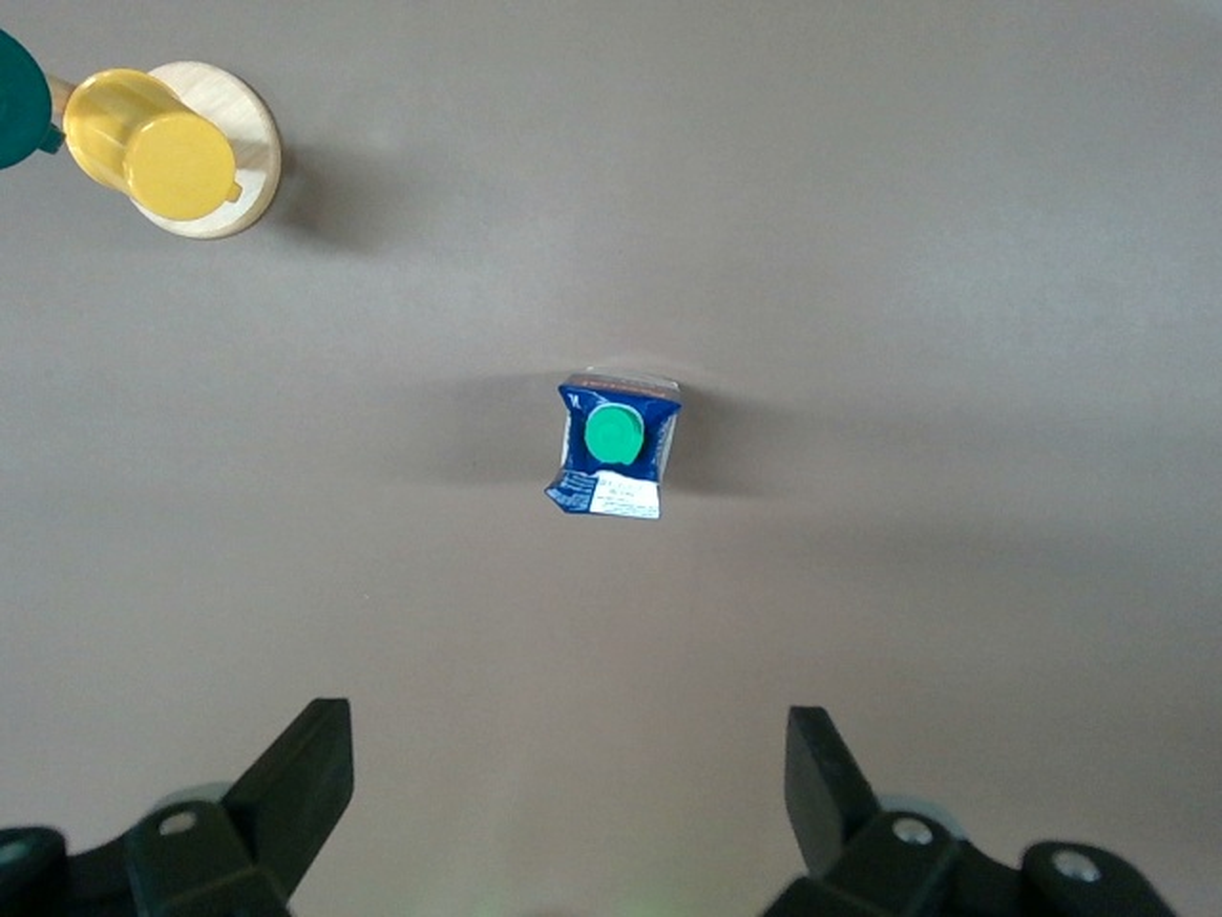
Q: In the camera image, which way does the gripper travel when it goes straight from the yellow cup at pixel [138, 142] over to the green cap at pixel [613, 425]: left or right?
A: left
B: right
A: B: right
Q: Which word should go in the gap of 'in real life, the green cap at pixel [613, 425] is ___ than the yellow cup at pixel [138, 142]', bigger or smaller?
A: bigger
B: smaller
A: B: smaller
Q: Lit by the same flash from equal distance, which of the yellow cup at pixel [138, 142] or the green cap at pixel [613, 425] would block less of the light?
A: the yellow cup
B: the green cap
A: B: the green cap
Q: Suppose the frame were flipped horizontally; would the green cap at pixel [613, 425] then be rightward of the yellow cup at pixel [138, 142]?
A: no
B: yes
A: A: no
